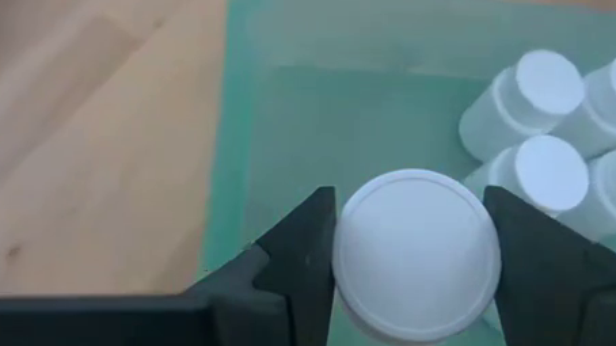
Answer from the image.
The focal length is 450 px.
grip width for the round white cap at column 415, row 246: 0.034 meters
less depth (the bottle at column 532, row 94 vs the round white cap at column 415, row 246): the round white cap
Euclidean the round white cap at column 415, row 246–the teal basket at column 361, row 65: 0.197 meters
